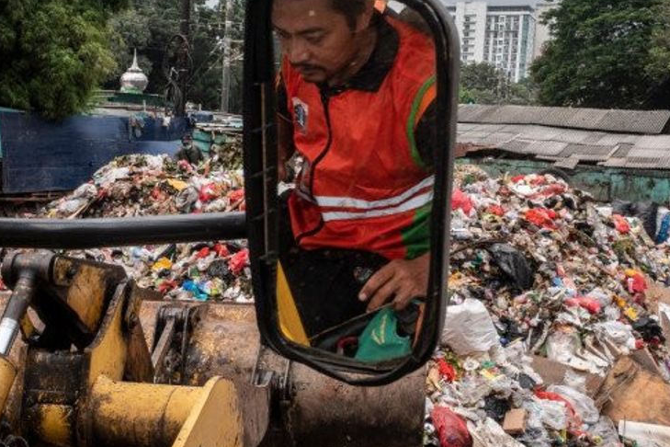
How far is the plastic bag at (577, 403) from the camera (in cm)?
546.9
